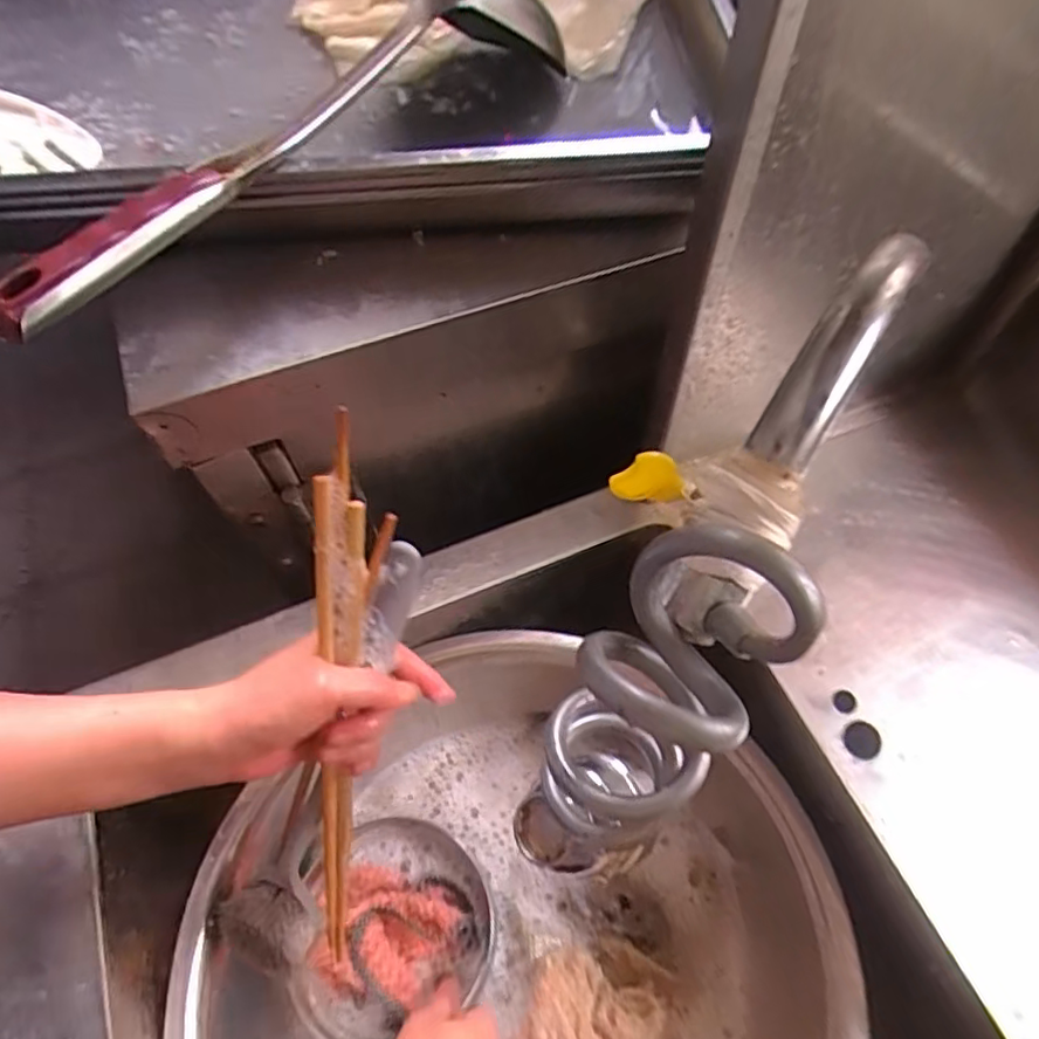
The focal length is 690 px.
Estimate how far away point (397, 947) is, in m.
0.46
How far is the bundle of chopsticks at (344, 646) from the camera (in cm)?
37.6
